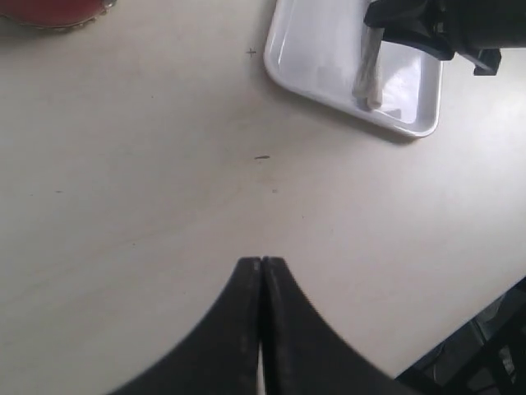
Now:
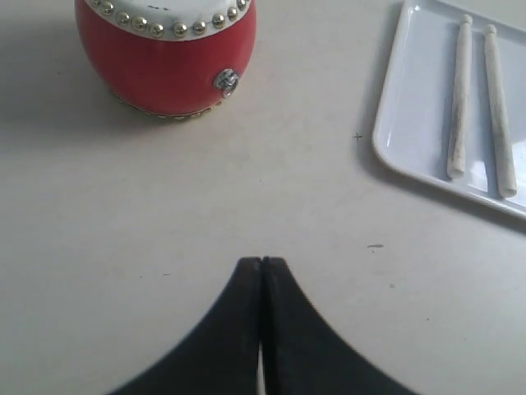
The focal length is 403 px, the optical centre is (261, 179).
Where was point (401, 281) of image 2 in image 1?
[283, 187]
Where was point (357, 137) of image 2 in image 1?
[251, 53]
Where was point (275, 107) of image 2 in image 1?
[167, 18]
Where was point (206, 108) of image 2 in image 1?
[89, 18]
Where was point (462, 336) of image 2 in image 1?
[329, 229]
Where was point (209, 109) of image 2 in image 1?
[92, 20]
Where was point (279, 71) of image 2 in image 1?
out of view
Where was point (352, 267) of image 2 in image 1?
[241, 177]
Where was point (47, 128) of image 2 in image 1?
out of view
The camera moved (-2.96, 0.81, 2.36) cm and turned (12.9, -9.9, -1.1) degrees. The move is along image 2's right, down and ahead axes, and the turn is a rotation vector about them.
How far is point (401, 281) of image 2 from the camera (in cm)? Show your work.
Match in image 1: (283, 187)
Lens distortion: small
Corrected for the turn = (283, 187) rotated by (-12.9, 9.9, 1.1) degrees = (355, 283)
Shift in x = 355 − 401 = -46 px
Pixels from centre = 355 − 261 = 94 px
Depth = (focal length × move right − pixels from centre × move ahead) / shift = (403 × (-2.96) − 94 × 2.36) / (-46) = (-1192.88 − 221.84) / (-46) = -1414.72 / (-46) = 30.8 cm
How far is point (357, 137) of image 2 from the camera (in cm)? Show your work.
Match in image 1: (251, 53)
Lens distortion: small
Corrected for the turn = (251, 53) rotated by (-12.9, 9.9, 1.1) degrees = (322, 147)
Shift in x = 322 − 357 = -35 px
Pixels from centre = 322 − 261 = 61 px
Depth = (focal length × move right − pixels from centre × move ahead) / shift = (403 × (-2.96) − 61 × 2.36) / (-35) = (-1192.88 − 143.96) / (-35) = -1336.84 / (-35) = 38.2 cm
